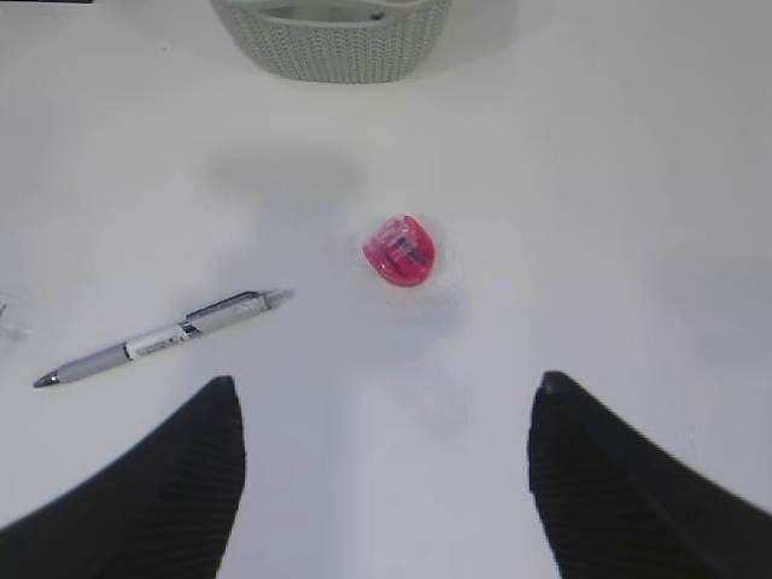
**Along the approach vector, what's the offset from the TCP to the silver pen at [247, 304]? No need to be exact. Write numbers in words.**
Eight inches.

**Sideways, where's the silver pen at [247, 304] compared to the fingertips? No need to be exact. Write numbers in words.**
Left by three inches.

